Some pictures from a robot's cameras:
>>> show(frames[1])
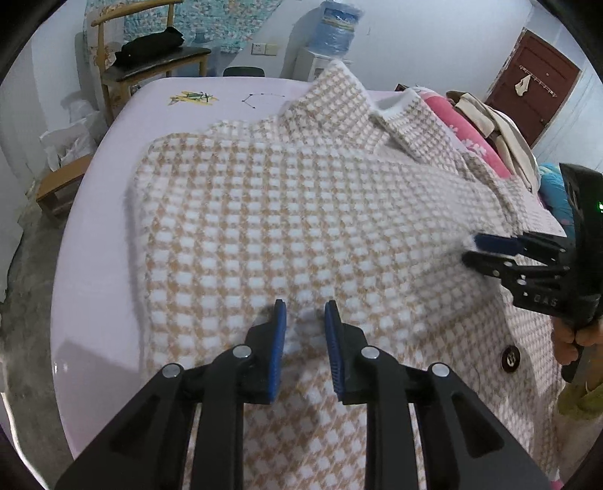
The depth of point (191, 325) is 9.9 centimeters.
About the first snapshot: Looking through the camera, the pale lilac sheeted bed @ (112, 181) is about 14.6 centimeters away.
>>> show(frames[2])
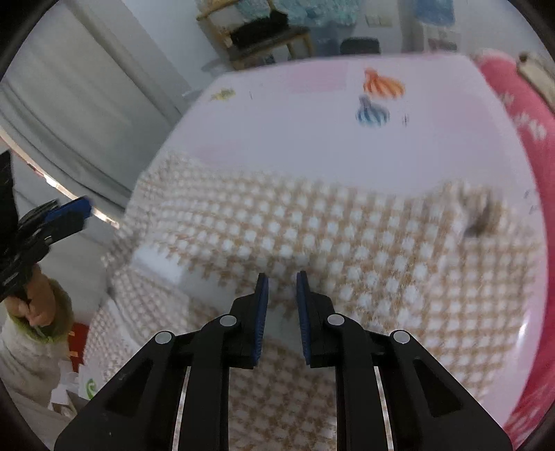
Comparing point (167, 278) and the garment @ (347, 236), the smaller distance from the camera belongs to the garment @ (347, 236).
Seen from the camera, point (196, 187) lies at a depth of 19.0 centimeters.
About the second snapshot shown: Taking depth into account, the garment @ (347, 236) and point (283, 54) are 163.0 centimeters apart.
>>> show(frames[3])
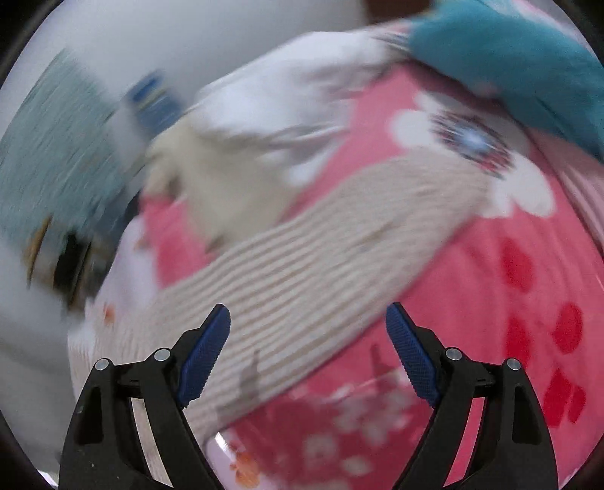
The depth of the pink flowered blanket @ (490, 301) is 14.0 centimeters.
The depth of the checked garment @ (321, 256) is 20.2 centimeters.
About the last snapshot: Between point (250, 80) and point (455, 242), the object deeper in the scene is point (250, 80).
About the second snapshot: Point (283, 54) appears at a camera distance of 115.6 centimeters.
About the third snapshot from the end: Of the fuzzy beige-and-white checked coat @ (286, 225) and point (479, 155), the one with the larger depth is point (479, 155).
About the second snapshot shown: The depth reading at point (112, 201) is 97.6 centimeters.
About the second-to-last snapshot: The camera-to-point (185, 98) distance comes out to 103.1 centimeters.
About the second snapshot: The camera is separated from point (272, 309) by 12.1 centimeters.
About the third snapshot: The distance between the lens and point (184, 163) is 27.6 centimeters.
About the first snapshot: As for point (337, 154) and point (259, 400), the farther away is point (337, 154).
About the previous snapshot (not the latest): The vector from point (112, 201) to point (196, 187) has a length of 124.2 centimeters.
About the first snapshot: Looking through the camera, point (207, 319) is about 10.4 centimeters away.
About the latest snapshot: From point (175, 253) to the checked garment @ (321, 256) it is 20.5 centimeters.
